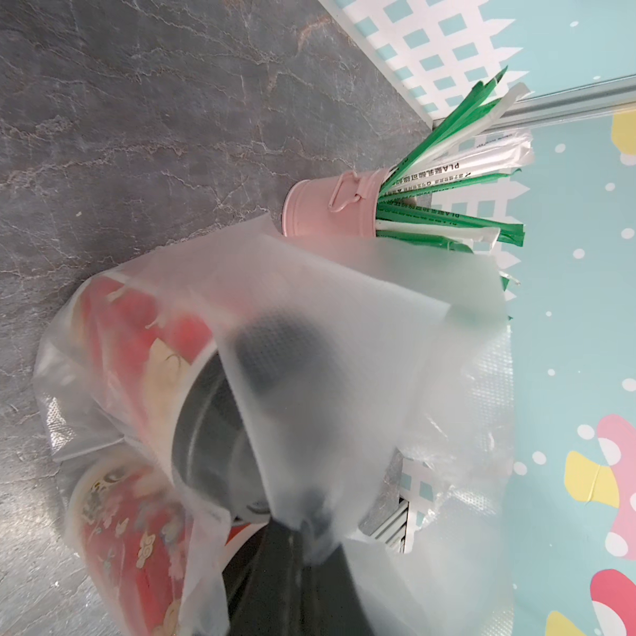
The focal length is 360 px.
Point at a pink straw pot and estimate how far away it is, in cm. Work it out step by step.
Location: (328, 206)
Edge pixels: (335, 235), (336, 176)
Span in the image = √((336 − 335)² + (235 − 176)²) = 59 px
Actual span ≈ 5.7 cm
Distance = focal length × actual span / span in the image = 360 × 5.7 / 59 = 34.8 cm
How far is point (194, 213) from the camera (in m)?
0.31
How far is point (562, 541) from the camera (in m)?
0.58
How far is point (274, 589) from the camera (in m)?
0.06
